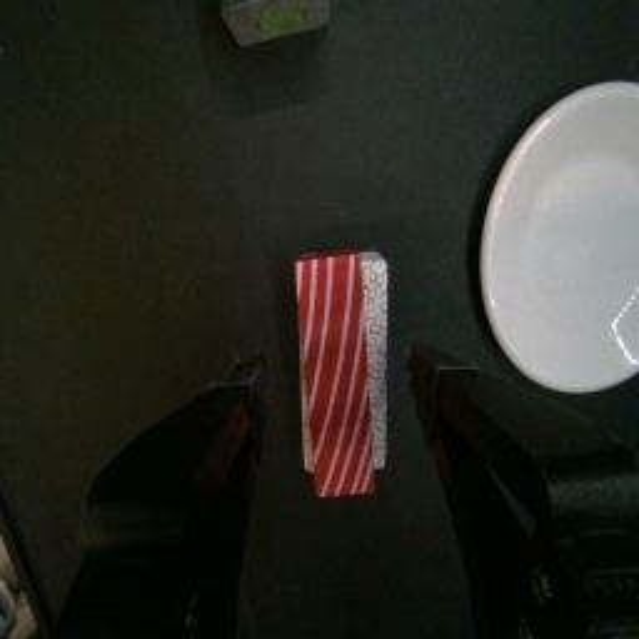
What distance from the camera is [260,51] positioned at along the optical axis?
0.626 feet

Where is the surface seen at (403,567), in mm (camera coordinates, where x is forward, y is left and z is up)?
(244, -51, -117)

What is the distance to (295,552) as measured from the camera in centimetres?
24.0

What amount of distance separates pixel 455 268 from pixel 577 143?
0.239ft

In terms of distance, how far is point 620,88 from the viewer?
0.603 ft

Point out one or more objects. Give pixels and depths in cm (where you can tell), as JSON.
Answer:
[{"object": "plate", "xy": [572, 238], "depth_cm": 20.2}, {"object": "red-and-white striped box", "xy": [343, 370]}]

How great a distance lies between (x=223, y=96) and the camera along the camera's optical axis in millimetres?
194

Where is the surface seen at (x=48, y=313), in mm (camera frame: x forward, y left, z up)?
(210, 148, 2)

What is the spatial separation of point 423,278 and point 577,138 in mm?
89

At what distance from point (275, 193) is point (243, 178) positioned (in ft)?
0.057

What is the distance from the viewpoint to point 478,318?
0.708 feet

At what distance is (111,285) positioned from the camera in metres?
0.209

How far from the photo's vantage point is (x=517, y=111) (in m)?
0.198

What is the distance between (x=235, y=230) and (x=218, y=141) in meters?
0.035

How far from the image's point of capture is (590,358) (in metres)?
0.209
